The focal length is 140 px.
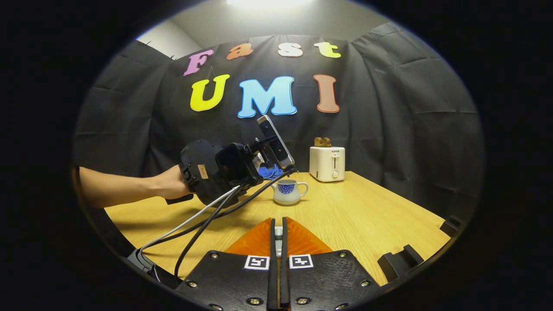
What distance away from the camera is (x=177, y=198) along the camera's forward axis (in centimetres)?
20.1

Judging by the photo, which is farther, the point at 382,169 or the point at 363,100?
the point at 363,100

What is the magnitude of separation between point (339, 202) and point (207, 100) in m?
0.94

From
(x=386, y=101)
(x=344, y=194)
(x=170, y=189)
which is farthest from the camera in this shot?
(x=386, y=101)

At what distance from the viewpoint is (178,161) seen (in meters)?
0.77

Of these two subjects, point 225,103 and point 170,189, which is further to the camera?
point 225,103

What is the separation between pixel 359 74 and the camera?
0.64 meters

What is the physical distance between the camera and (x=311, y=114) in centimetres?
73.6

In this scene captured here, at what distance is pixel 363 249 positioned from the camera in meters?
0.14

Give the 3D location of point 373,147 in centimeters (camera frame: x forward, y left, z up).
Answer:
(64.7, -54.5, 7.0)

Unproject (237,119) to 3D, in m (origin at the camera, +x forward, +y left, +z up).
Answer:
(0.760, 0.233, 0.263)

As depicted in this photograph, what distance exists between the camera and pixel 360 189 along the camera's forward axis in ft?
1.37

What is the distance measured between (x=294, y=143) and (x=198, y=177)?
2.077 feet

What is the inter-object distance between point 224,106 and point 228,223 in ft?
2.48

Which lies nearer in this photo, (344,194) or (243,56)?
(344,194)

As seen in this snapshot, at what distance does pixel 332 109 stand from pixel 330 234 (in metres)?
0.75

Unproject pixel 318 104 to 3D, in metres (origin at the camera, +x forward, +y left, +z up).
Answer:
(0.727, -0.238, 0.359)

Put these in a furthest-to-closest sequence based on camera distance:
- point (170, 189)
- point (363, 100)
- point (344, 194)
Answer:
point (363, 100)
point (344, 194)
point (170, 189)

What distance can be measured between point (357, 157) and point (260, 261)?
822 millimetres

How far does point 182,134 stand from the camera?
76.4 cm

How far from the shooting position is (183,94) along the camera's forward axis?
0.74m

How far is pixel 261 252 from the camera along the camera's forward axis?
2.99 inches

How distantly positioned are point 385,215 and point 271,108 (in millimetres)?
758
